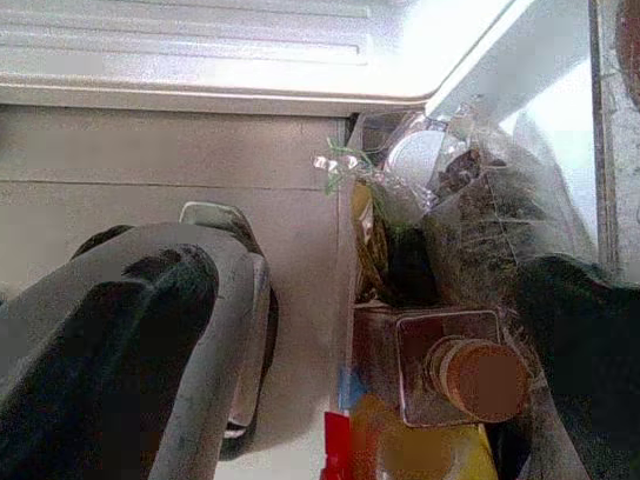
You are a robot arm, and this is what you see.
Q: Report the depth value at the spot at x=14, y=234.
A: 535mm.
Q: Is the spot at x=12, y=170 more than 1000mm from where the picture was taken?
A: Nope.
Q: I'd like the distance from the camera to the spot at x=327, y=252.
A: 573mm.
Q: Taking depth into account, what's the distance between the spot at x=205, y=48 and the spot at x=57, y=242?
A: 275mm.
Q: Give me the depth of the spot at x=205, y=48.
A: 470mm.
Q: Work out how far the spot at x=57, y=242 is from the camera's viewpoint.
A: 539mm.
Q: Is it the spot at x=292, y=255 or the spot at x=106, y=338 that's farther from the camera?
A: The spot at x=292, y=255.
